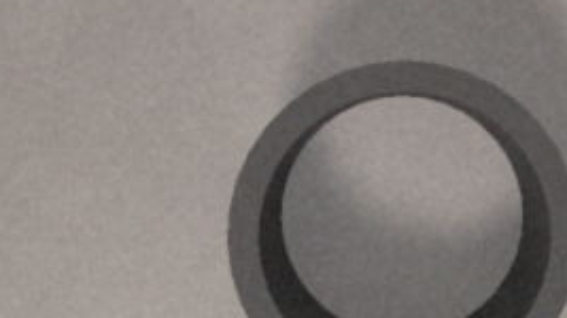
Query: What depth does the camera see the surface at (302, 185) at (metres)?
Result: 0.268m
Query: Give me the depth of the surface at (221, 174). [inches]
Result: 10.7in
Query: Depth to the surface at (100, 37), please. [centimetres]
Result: 27.4cm
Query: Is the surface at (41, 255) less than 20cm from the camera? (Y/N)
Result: N
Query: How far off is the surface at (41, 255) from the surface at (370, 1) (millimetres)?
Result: 129mm
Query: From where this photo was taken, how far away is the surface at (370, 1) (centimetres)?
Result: 26.3cm
